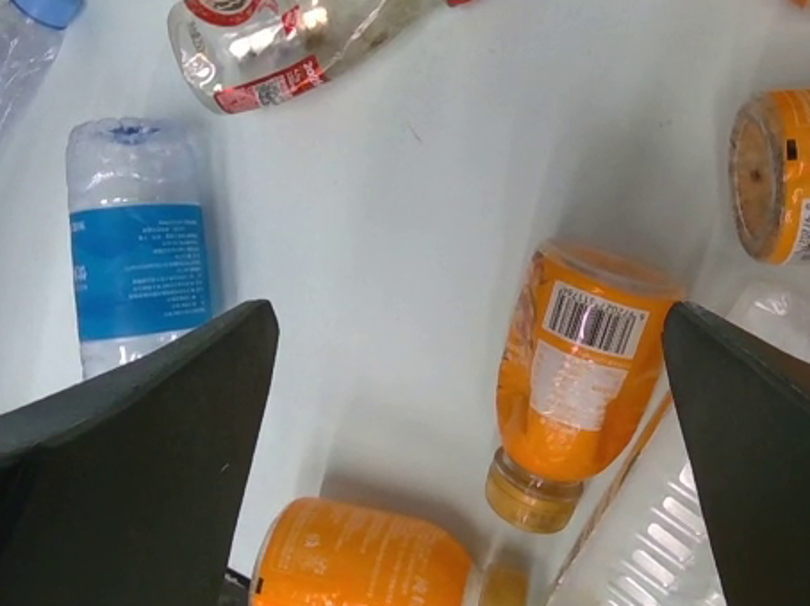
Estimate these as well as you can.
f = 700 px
After rotating the image 180 degrees, would the blue-capped bottle @ (141, 275) be shown higher than the small orange-filled bottle @ (355, 583)? no
If a spotlight sweeping sideways lit the small orange-filled bottle @ (355, 583) first and then the blue-capped bottle @ (141, 275), which way was it moving, left or right? left
Which of the small orange-filled bottle @ (355, 583) or the blue-capped bottle @ (141, 275) would a right-to-left scan of the image pass over second? the blue-capped bottle
